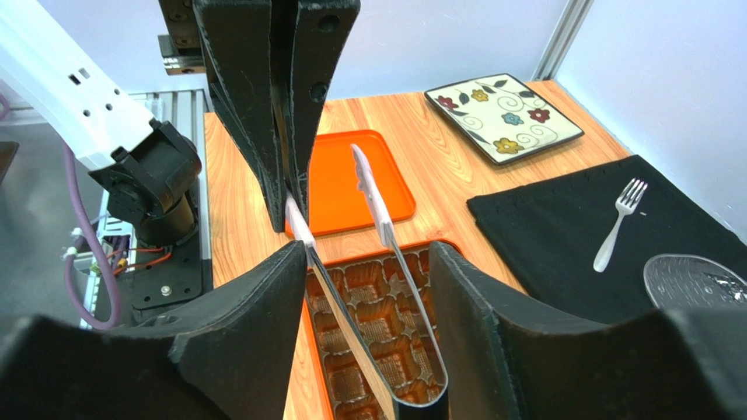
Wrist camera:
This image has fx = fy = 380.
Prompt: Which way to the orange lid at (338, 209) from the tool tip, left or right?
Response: left

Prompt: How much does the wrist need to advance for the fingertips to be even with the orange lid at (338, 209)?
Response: 9.6 inches

